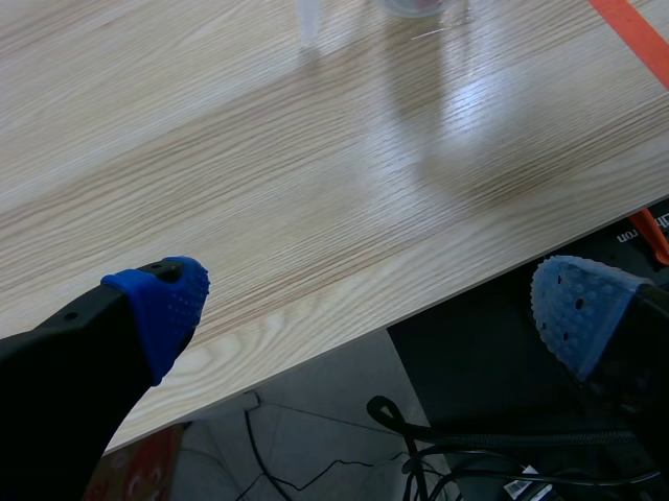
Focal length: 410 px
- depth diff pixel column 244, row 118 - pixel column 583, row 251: -14.1 cm.
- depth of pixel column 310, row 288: 26.1 cm.
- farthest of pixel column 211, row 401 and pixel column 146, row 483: Pixel column 146, row 483.
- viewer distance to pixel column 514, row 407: 42.4 cm.
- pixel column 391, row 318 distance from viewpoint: 24.7 cm.
